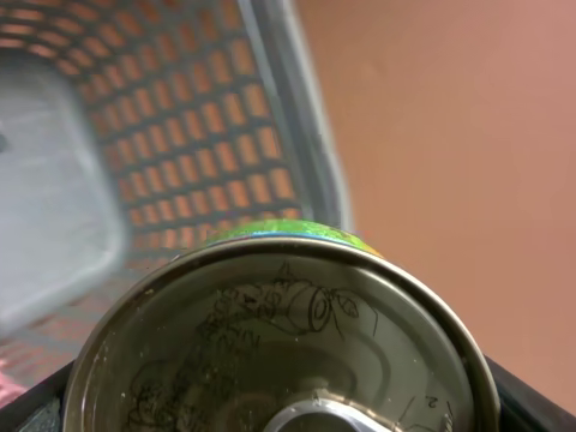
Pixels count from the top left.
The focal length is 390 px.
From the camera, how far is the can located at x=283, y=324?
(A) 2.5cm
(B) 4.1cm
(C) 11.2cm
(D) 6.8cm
D
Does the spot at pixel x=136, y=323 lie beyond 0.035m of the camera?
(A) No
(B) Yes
B
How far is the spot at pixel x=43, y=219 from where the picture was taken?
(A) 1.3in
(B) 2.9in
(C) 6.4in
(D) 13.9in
D
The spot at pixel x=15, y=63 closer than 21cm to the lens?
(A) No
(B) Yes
A
